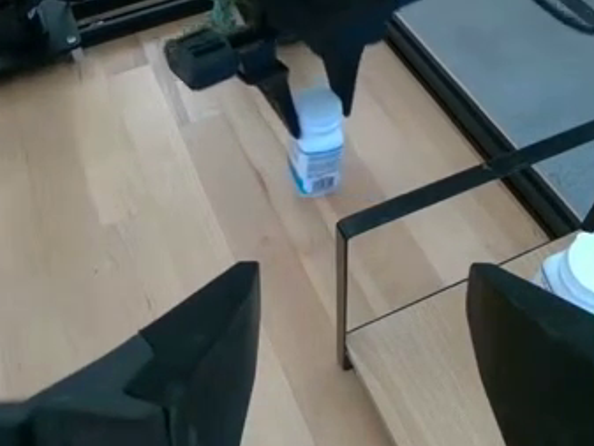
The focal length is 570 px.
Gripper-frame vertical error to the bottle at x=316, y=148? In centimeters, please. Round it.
7cm down
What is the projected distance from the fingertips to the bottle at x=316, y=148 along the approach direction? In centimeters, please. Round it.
around 33cm
